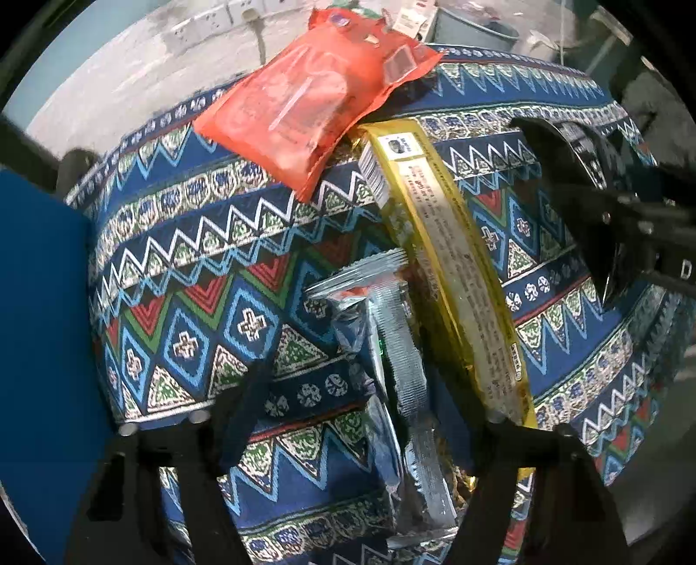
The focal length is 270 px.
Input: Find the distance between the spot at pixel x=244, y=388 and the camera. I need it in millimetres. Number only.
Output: 89
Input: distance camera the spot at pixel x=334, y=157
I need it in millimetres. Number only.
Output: 145
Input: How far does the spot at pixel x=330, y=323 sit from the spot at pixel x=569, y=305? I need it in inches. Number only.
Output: 6.3
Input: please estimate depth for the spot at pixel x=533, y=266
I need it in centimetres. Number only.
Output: 14.1
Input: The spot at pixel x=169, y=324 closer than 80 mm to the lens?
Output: no
